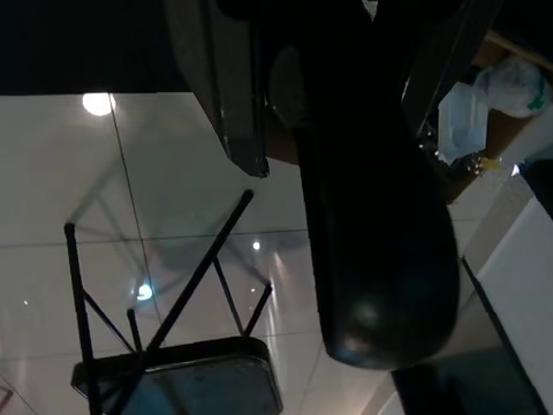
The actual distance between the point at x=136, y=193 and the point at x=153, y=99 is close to 22.2 cm.
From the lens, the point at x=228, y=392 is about 86.7 cm away.
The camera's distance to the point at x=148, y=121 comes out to 82.4 cm.
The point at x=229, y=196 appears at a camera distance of 97.7 cm.
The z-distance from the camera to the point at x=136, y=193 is 93.6 cm.
